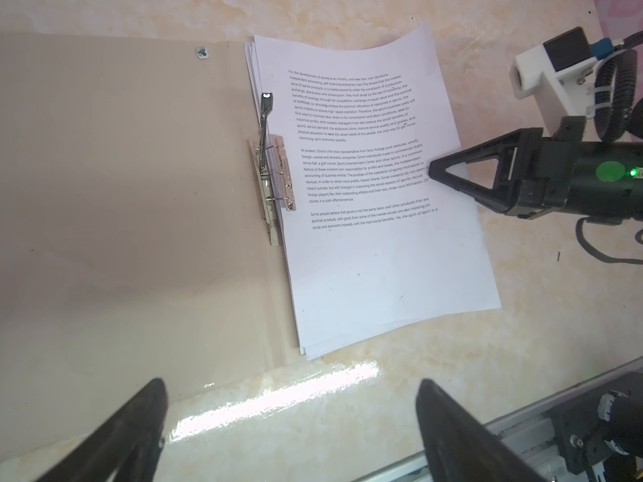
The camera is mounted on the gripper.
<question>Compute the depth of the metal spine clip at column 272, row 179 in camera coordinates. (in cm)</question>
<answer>Depth: 25.7 cm.</answer>
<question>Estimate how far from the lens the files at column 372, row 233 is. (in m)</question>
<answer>Close to 0.309 m.</answer>
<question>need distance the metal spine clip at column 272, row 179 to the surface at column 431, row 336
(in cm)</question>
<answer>~24.1 cm</answer>
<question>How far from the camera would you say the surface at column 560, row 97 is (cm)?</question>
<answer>Close to 26.1 cm.</answer>
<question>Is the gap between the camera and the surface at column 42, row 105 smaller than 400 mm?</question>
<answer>Yes</answer>
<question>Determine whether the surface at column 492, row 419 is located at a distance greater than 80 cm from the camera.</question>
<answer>No</answer>
